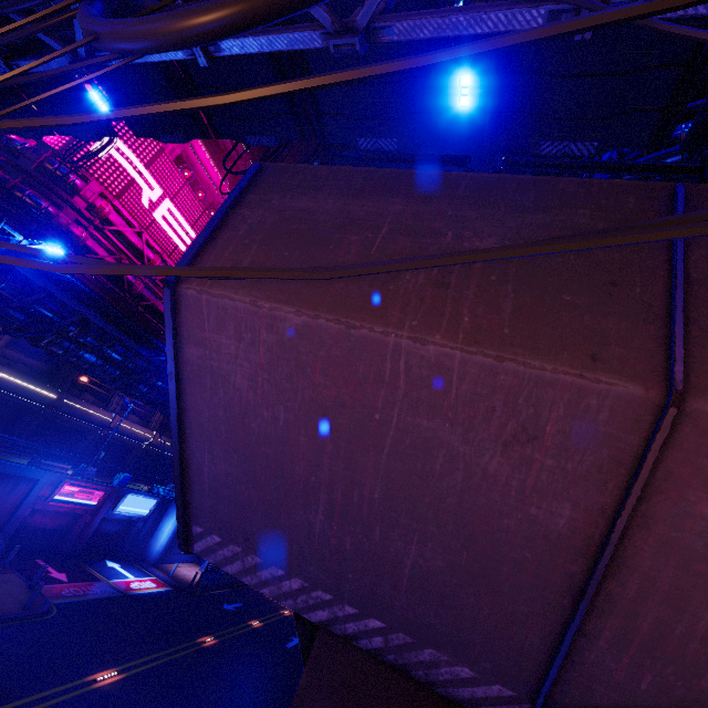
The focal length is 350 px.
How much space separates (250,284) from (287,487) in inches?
113

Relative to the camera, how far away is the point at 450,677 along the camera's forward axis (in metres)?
4.68

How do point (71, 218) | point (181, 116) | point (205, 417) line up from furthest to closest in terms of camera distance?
point (71, 218), point (181, 116), point (205, 417)

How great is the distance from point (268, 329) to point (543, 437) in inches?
130

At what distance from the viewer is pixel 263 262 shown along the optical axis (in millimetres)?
4789

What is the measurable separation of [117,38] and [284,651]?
102 ft

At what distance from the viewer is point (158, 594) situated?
24078 millimetres

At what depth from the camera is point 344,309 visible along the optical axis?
4.11 metres

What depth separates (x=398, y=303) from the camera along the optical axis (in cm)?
399

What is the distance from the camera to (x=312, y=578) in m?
5.30

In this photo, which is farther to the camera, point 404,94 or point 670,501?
point 404,94

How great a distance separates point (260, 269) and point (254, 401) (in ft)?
13.2

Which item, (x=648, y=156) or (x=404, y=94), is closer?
(x=404, y=94)

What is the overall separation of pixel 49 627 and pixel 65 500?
8466 mm

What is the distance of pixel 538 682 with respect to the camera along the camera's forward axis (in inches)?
163

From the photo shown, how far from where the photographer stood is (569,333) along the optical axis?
3.39 meters

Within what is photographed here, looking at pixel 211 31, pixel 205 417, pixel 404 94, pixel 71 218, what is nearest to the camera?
pixel 211 31

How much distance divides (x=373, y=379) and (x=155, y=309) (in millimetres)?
29497

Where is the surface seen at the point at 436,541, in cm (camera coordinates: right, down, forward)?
(99, 224, 424)

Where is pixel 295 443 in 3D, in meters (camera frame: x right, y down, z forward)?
(-0.78, 1.20, 4.76)

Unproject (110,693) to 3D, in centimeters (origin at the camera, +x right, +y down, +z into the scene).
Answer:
(-951, 1322, 1380)

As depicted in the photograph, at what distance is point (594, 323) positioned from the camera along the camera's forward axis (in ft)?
11.1
